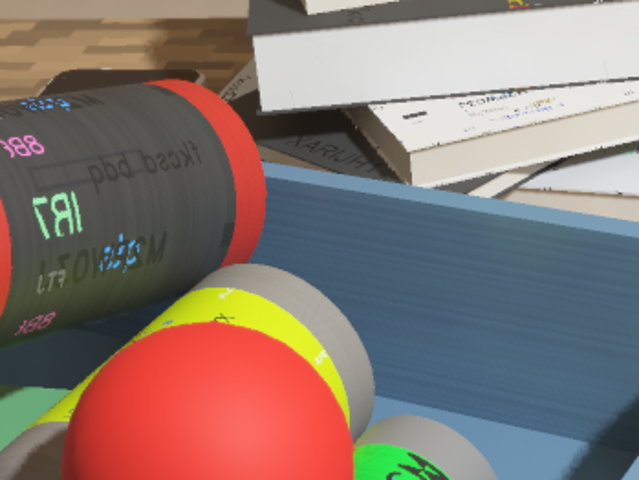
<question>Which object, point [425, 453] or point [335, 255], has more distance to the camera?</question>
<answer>That would be point [335, 255].</answer>
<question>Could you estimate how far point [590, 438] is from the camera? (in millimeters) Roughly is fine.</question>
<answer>575 mm from the camera.</answer>
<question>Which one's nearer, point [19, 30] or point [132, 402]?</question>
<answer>The nearer one is point [132, 402].</answer>
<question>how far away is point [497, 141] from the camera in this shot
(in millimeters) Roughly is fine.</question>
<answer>687 mm, roughly.</answer>
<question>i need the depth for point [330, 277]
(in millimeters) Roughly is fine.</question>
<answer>Roughly 598 mm.</answer>
